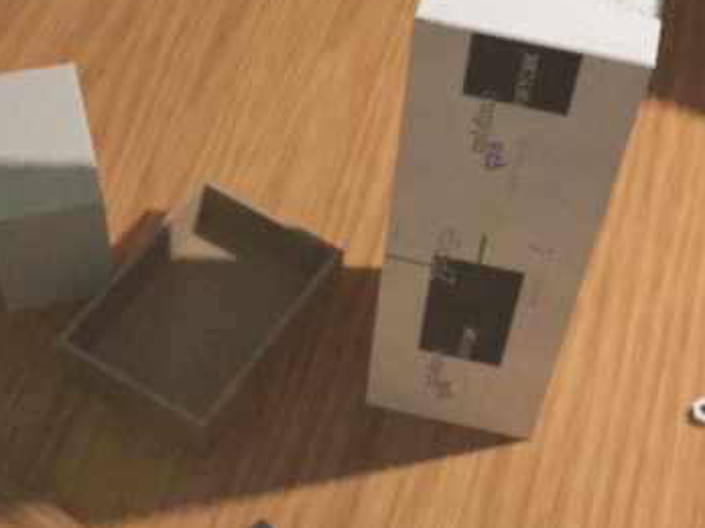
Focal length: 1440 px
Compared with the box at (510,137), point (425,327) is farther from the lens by 9.1 centimetres.
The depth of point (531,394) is 53.8 centimetres.
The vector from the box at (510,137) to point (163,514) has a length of 20.9 centimetres.
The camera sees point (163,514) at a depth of 53.8 centimetres.
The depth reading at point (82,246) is 56.4 centimetres.
